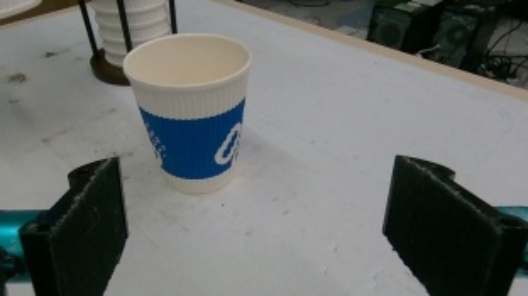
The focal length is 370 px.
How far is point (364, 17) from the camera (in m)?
2.444
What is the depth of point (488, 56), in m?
1.676
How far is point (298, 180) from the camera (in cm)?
27.9
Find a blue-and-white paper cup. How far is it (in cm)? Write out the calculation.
Location: (185, 68)
Endpoints: (187, 34), (187, 191)
Size in pixels = 191 - 34 = 157 px
Real size ≈ 10.9 cm
Depth = focal length · real size / size in pixels = 370 · 10.9 / 157 = 25.7 cm
